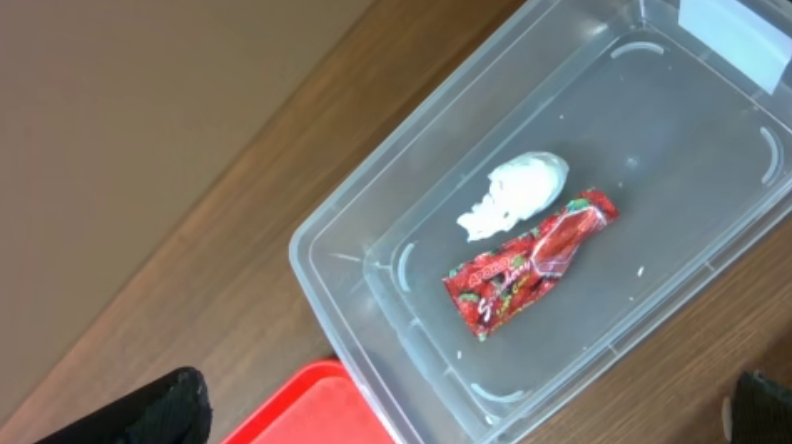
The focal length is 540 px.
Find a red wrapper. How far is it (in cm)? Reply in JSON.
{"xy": [532, 261], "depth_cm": 39.0}
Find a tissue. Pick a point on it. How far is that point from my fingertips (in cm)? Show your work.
Where the fingertips would meet: at (466, 395), depth ≈ 9.5 cm
Tissue: at (515, 194), depth ≈ 39.2 cm
Ahead = object depth − fingertip depth = 39.2 − 9.5 = 29.7 cm
Right of the fingertips ≈ 3.4 cm
Down from the fingertips ≈ -3.6 cm
Total distance = √(ahead² + right² + down²) = √(29.7² + 3.4² + (-3.6)²) = 30.1 cm
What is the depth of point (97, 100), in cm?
41.2
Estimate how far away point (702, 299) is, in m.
0.358
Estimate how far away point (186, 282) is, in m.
0.533
